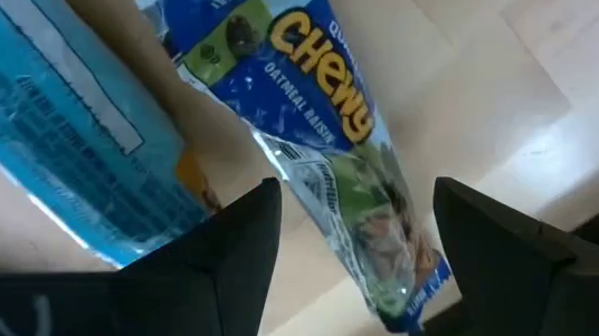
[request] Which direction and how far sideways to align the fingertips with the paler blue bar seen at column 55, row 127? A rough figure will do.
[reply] left by 7cm
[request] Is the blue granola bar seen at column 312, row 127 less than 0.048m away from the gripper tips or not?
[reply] yes
